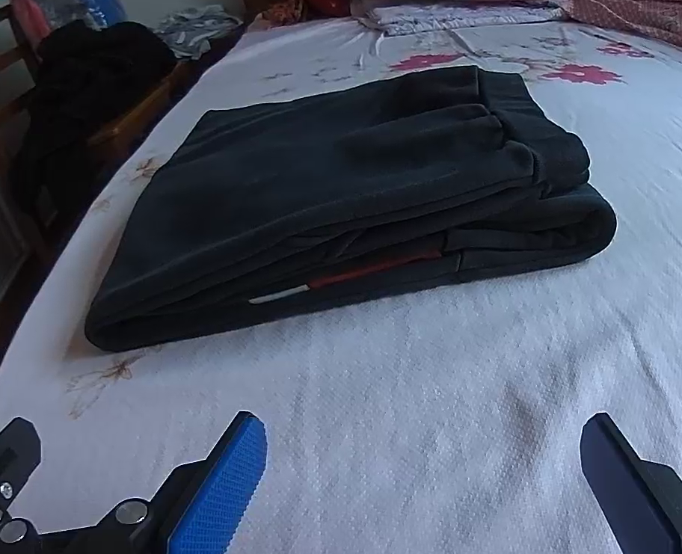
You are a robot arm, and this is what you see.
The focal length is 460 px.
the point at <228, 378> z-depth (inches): 9.1
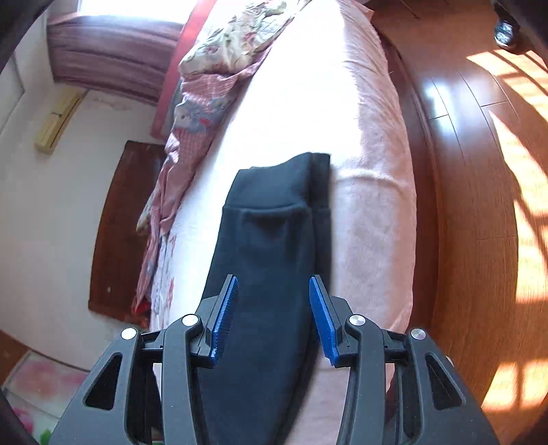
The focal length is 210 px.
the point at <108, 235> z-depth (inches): 62.0
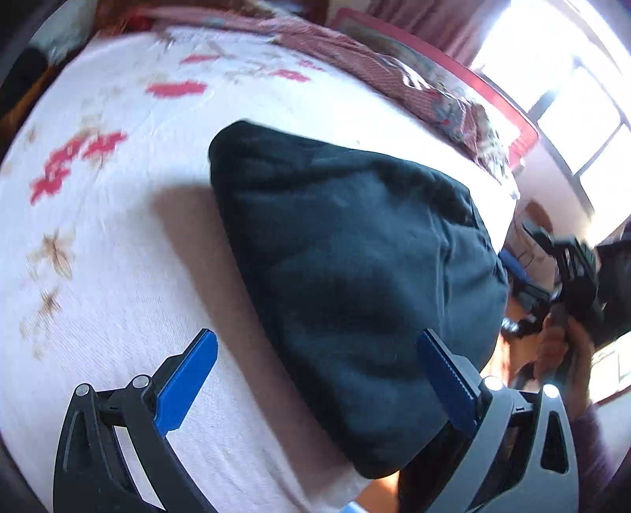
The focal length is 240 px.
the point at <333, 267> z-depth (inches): 6.3
